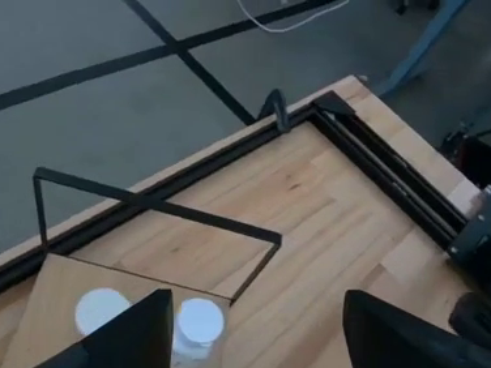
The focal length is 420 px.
Up or down relative to the camera picture to get the arm pointing at the white bottle @ 199,325?
down
For alignment with the white bottle @ 199,325, is a left correction of the hand required? (yes/no)
Yes
How far to go forward till I'm level with the white bottle @ 199,325? Report lengths in cm. Just the number.
20.7
